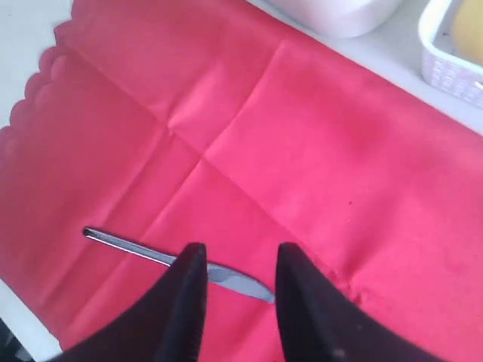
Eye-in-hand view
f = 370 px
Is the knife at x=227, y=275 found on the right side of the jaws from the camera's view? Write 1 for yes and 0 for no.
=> 0
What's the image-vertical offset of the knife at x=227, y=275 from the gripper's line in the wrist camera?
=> down: 13.5 cm
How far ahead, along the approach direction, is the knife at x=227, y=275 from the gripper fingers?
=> 17.8 cm
